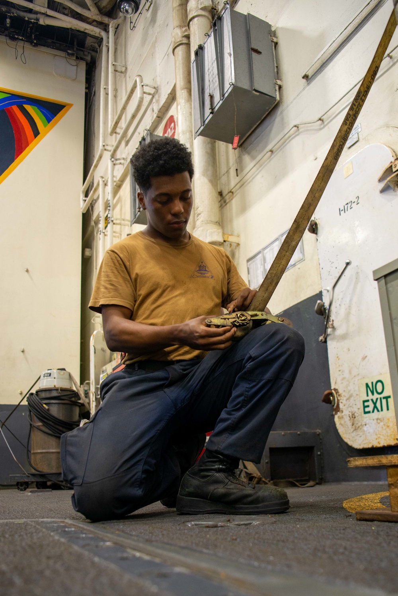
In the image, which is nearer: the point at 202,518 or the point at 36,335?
the point at 202,518

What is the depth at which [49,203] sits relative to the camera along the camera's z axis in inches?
237

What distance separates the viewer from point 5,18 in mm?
6062

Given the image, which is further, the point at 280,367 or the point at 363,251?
the point at 363,251

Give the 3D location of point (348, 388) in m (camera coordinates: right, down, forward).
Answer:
(0.68, 0.41, 2.15)

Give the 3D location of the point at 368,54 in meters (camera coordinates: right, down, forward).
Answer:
(0.81, -1.16, 2.25)

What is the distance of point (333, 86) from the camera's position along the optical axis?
2.51 meters

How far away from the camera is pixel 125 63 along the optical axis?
19.2ft

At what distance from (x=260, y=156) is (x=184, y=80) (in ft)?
3.93

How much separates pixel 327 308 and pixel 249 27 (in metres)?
1.84

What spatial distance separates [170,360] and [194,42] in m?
3.02

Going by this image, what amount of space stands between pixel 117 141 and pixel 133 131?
8.6 inches

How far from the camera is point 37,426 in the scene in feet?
12.9

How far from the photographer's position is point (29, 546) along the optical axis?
0.67 metres

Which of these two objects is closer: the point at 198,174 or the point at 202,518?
the point at 202,518

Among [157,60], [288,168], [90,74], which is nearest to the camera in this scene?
[288,168]

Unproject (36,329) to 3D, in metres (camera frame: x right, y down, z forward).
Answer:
(-1.87, 0.37, 5.46)

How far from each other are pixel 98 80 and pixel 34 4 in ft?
4.06

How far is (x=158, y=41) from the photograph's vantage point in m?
4.79

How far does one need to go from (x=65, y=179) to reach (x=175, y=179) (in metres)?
5.13

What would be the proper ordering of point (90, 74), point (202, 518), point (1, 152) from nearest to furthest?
point (202, 518), point (1, 152), point (90, 74)

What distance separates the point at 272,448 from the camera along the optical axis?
2.45 m

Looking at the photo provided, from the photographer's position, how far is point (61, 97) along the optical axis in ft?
21.2
